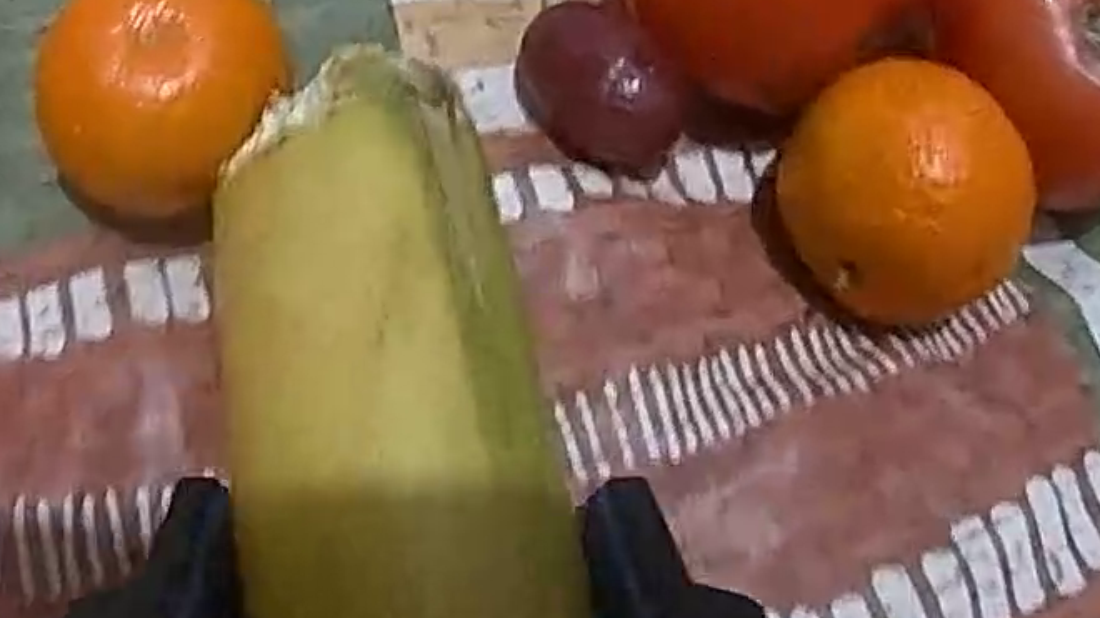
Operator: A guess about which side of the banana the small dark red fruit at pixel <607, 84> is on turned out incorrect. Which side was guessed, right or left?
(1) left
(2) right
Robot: 1
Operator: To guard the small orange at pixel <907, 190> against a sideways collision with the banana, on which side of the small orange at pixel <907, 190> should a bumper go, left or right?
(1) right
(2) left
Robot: 2
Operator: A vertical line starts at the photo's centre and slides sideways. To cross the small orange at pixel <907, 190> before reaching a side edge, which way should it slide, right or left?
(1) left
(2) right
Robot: 2
